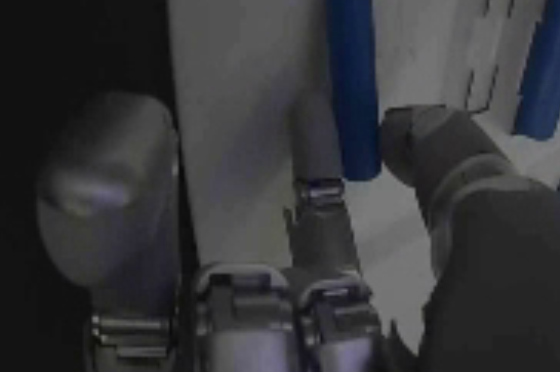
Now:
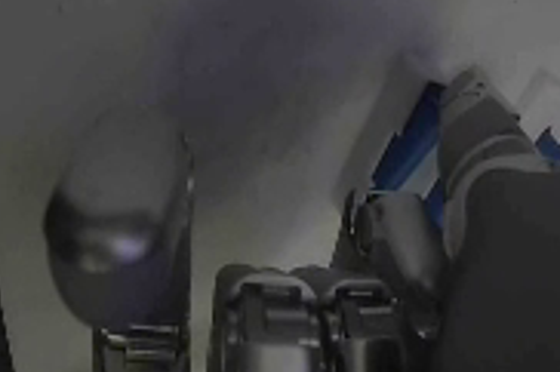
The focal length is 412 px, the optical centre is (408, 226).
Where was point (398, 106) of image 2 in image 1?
[480, 0]
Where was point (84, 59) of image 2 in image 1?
[236, 3]
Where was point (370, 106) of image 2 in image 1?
[457, 5]
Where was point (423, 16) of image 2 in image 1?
out of view
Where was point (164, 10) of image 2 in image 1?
out of view
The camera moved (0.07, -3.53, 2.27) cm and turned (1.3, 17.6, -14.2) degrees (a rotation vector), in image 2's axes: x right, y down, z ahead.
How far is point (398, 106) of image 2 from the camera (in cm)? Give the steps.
Same point in image 1: (480, 0)
Lens distortion: too large to triangulate
Estimated depth ≈ 15.2 cm
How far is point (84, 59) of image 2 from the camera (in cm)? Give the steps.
Same point in image 1: (236, 3)
Lens distortion: too large to triangulate
Estimated depth ≈ 6.4 cm
